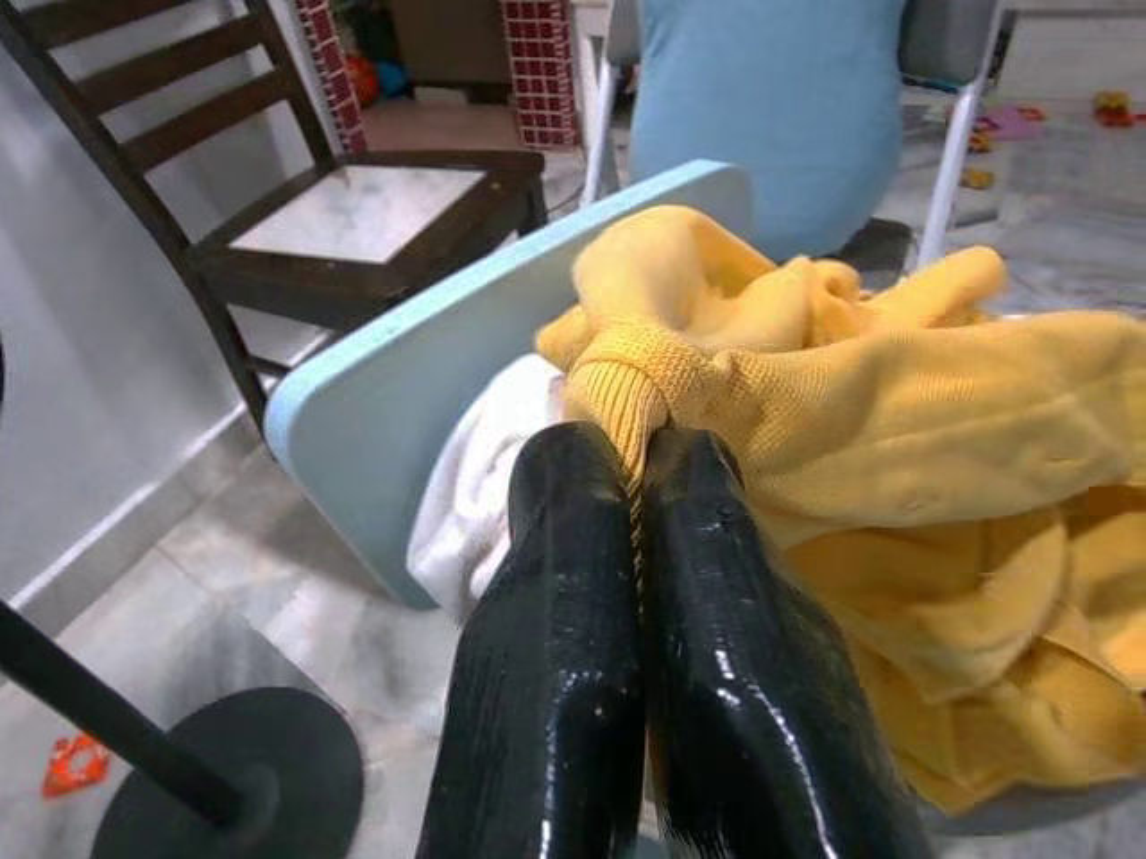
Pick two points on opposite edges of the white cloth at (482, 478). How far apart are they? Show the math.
Real size ≈ 14.4 cm
Edges: (435, 597), (532, 354)
Size in pixels = √((532 - 435)² + (597 - 354)²) = 262 px
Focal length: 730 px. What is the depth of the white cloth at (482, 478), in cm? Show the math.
Distance = focal length · real size / size in pixels = 730 · 14.4 / 262 = 40.1 cm
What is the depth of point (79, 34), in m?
0.866
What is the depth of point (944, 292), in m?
0.321
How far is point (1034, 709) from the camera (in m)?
0.230
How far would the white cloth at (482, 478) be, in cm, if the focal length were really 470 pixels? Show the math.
Distance = focal length · real size / size in pixels = 470 · 14.4 / 262 = 25.8 cm
